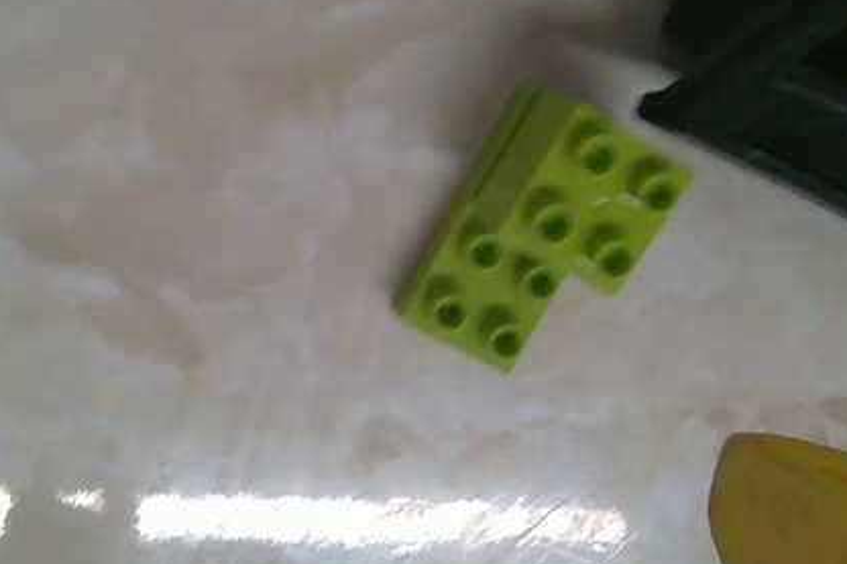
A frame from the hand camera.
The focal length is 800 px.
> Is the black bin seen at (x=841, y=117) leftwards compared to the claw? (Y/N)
N
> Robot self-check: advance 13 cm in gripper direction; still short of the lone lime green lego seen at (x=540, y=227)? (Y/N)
N
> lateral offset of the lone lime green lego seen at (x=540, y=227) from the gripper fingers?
4.0 cm right
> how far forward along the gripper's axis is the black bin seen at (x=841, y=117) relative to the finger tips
8.0 cm
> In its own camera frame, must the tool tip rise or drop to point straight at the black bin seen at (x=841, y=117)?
up
